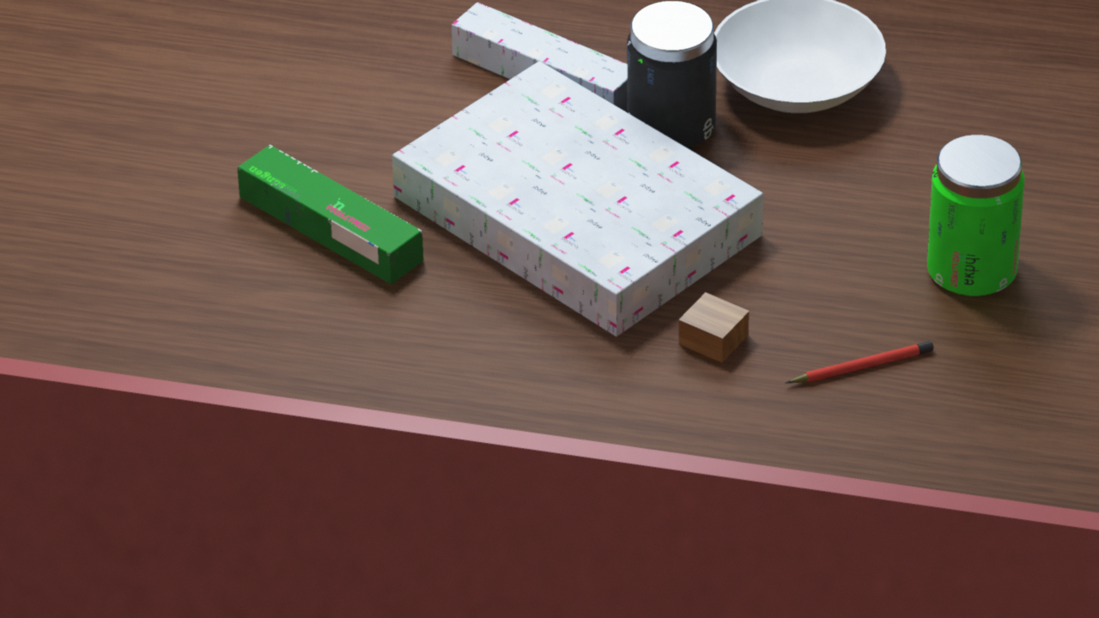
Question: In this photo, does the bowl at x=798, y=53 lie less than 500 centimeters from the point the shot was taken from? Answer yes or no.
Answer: Yes

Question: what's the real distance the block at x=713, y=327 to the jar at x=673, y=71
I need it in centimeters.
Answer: About 29 centimeters

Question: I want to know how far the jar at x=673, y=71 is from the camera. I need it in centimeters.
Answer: About 390 centimeters

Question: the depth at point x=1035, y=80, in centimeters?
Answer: About 404 centimeters

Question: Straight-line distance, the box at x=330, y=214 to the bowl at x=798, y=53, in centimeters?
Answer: About 52 centimeters

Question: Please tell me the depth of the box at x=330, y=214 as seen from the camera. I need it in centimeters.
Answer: About 385 centimeters

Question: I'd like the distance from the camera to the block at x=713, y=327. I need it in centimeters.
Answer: About 374 centimeters

